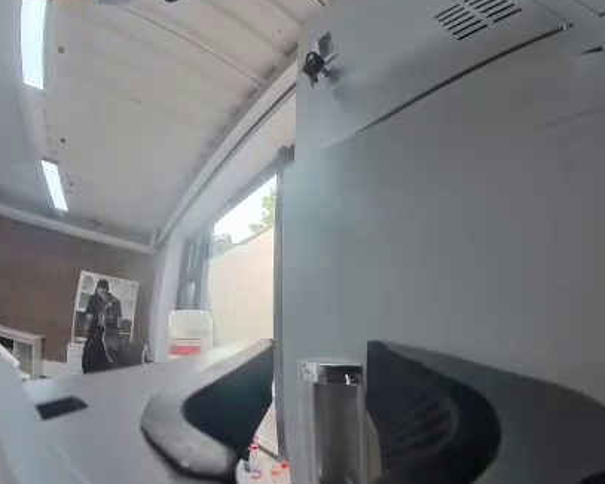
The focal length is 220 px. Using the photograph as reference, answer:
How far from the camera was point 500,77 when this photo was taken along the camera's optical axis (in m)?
0.097

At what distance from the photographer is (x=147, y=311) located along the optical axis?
349.5cm

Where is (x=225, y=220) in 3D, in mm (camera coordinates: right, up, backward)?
(-923, 254, -2612)

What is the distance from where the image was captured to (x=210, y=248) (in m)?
2.816

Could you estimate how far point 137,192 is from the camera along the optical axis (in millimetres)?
2732

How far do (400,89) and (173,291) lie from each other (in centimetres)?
383.4

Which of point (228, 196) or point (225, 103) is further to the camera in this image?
point (228, 196)

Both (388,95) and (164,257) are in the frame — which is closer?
(388,95)

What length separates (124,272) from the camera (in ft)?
11.288

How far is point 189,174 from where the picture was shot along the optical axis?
2.491 m

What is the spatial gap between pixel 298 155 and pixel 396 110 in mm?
129

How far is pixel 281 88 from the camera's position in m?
1.365

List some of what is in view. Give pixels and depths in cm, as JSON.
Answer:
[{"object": "open locker door", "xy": [513, 204], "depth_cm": 8.8}]

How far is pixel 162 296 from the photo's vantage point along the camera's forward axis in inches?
122.41

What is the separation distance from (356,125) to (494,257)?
0.535 feet

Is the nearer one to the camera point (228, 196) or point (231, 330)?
point (231, 330)

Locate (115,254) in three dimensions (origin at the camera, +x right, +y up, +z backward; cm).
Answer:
(-335.8, -24.6, -342.1)

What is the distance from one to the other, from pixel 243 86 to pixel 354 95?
5.817 ft
